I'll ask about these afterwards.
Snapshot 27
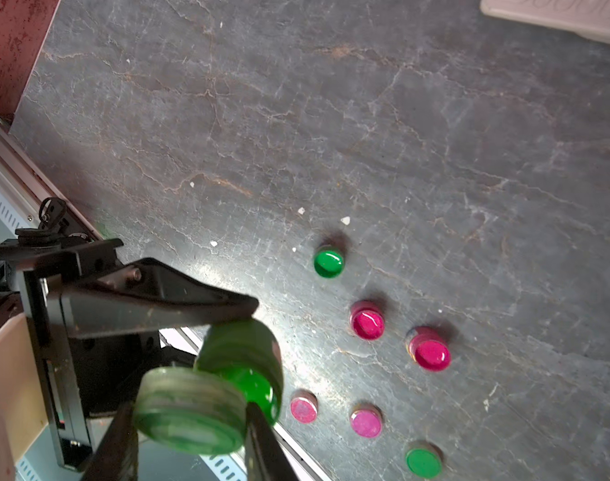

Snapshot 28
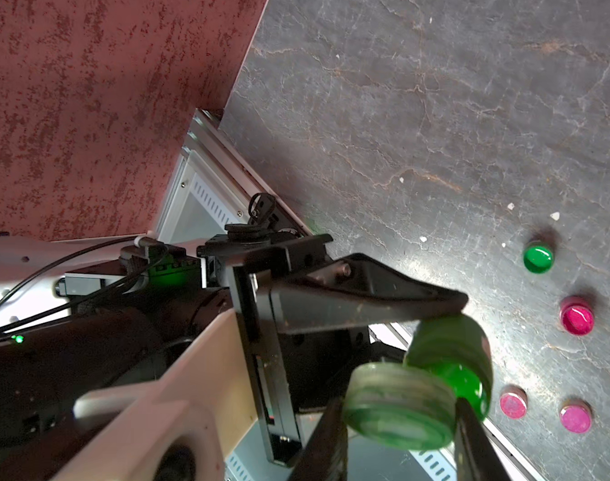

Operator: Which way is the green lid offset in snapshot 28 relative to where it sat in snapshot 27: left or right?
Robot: right
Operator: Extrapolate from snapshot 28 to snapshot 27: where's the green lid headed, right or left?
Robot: left
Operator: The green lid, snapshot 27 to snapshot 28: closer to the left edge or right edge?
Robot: right edge
